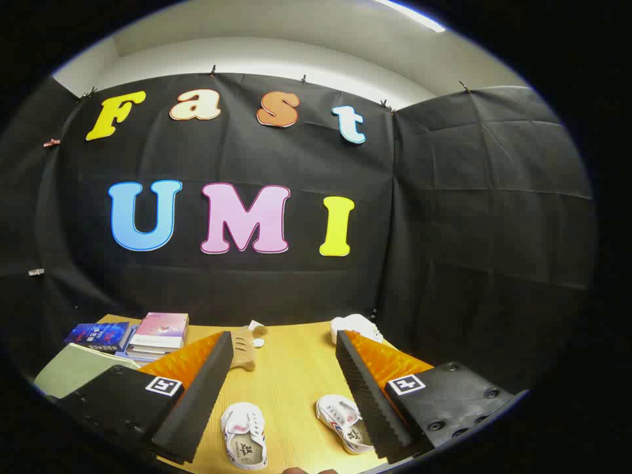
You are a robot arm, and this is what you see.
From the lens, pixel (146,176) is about 24.0in away.
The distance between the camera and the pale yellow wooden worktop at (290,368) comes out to 20.3in.
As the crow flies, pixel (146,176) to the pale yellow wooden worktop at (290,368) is 36.6in.
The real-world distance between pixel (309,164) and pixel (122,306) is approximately 43.5in.
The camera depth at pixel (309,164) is 35.4in.
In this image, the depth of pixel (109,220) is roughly 21.9in.
